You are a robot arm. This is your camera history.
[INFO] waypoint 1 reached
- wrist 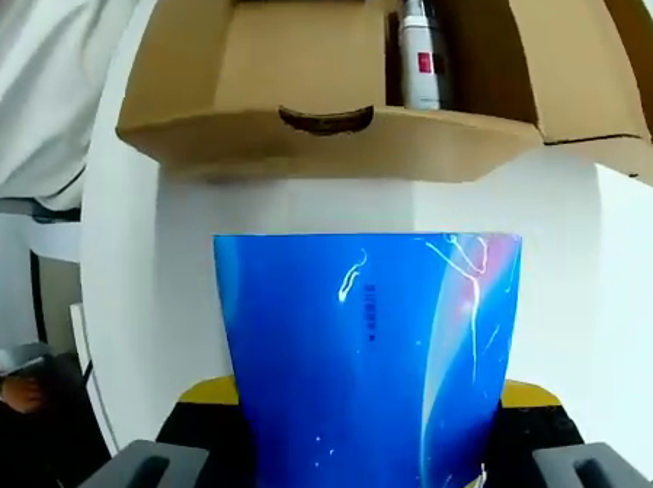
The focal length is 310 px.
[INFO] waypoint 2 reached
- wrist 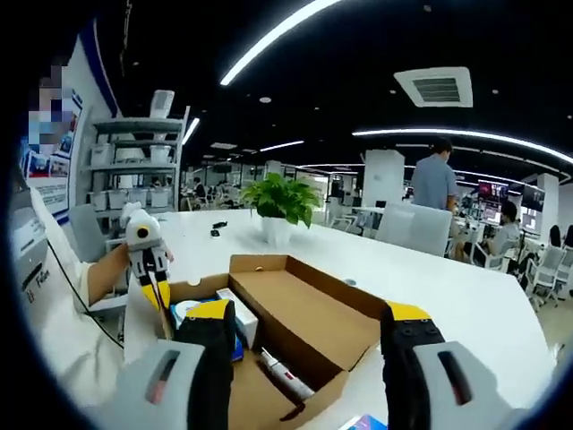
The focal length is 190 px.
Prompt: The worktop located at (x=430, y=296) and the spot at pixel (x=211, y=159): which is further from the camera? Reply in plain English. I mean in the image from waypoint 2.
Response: As for the worktop located at (x=430, y=296) and the spot at pixel (x=211, y=159), the farther away is the spot at pixel (x=211, y=159).

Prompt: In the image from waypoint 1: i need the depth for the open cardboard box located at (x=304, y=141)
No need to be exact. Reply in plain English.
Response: From the lens, the open cardboard box located at (x=304, y=141) is about 4 in away.

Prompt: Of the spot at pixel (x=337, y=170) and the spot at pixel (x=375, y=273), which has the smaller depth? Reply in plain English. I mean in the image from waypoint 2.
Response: Between the spot at pixel (x=375, y=273) and the spot at pixel (x=337, y=170), the nearer to the camera turns out to be the spot at pixel (x=375, y=273).

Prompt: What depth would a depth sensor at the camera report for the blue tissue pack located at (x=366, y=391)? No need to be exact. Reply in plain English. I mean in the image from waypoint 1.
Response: The z-distance from the camera to the blue tissue pack located at (x=366, y=391) is 3 in.

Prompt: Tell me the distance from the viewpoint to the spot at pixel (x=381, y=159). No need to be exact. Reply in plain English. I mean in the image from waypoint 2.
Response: In camera coordinates, the spot at pixel (x=381, y=159) has a depth of 198 in.

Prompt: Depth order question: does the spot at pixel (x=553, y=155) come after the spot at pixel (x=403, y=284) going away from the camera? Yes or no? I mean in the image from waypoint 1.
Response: Yes.

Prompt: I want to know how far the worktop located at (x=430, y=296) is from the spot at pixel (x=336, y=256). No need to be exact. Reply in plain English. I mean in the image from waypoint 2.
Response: The worktop located at (x=430, y=296) and the spot at pixel (x=336, y=256) are 17 in apart.

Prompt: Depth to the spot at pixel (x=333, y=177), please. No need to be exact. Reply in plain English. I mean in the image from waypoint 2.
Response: The spot at pixel (x=333, y=177) is at a depth of 215 in.

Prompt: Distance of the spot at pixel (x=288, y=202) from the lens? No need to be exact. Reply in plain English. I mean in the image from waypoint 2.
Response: The z-distance from the camera to the spot at pixel (x=288, y=202) is 32 in.

